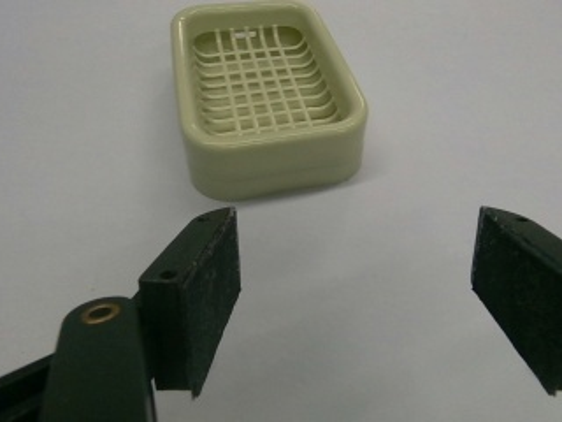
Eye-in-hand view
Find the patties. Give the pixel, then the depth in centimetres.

not in frame

how far away is the dish at column 269, row 97 from the camera in this shot

about 20.6 cm

